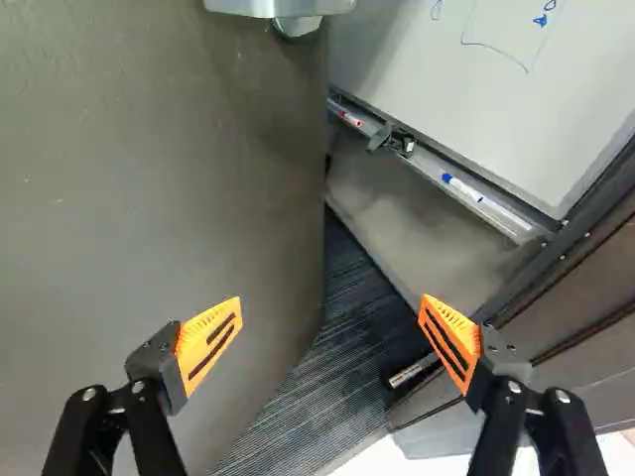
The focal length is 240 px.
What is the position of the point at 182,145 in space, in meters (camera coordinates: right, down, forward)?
(-0.138, -0.097, 0.223)

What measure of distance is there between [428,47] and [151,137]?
67.5cm

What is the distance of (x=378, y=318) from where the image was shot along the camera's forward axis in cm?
106.3

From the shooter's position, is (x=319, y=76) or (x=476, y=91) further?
(x=476, y=91)

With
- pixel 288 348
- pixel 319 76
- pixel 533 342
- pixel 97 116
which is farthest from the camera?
pixel 288 348

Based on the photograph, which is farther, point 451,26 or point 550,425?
point 451,26

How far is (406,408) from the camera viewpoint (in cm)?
63.1

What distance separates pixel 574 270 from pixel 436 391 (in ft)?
1.24

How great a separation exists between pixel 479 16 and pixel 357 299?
0.99 meters

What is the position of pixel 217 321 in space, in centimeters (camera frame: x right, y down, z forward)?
(-7.1, 4.9, 15.3)

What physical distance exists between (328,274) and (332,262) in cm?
8.2

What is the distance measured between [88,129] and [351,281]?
43.43 inches

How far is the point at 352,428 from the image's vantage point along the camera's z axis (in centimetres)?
79.1

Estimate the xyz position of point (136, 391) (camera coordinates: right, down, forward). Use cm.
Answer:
(-8.1, 6.1, 9.8)

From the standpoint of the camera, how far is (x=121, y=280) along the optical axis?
23.5cm

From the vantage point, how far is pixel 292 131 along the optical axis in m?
0.33

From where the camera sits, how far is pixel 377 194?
118.4 cm

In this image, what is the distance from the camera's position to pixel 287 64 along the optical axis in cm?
27.3

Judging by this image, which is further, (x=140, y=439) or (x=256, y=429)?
(x=256, y=429)

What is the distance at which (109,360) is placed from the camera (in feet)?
0.86

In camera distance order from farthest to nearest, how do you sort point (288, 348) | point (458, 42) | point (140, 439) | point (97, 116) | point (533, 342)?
point (288, 348), point (458, 42), point (533, 342), point (97, 116), point (140, 439)

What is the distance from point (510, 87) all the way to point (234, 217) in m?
0.57

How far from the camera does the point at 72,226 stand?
184 mm
